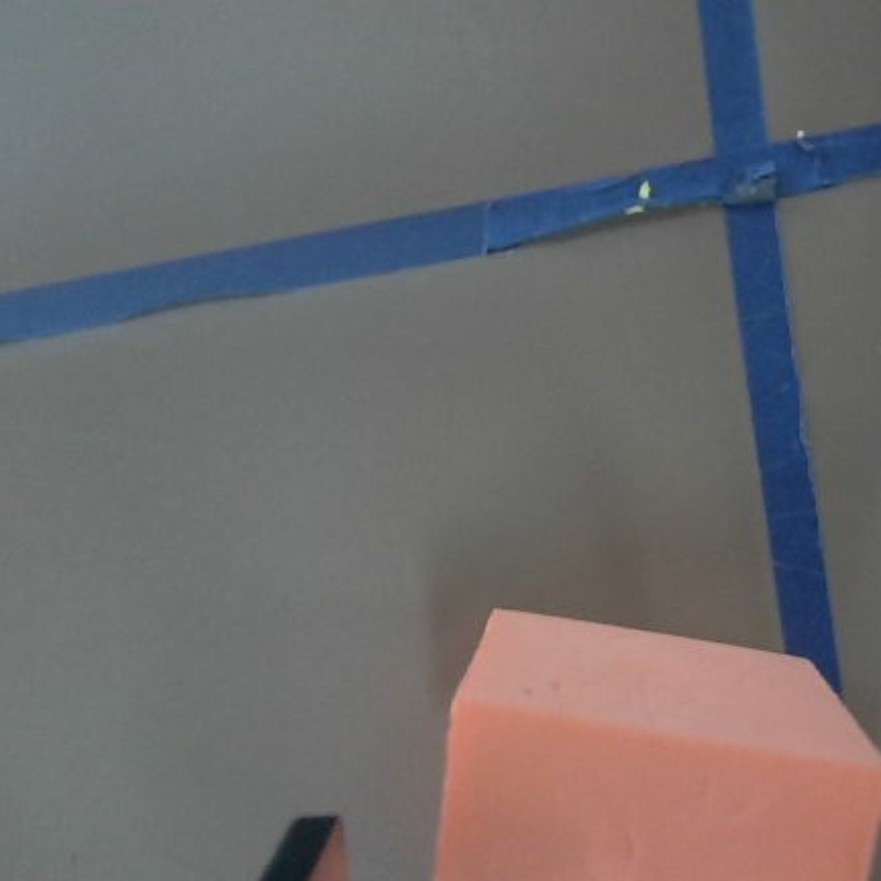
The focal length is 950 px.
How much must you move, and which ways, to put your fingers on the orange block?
right 0.3cm; up 2.0cm; back 3.1cm
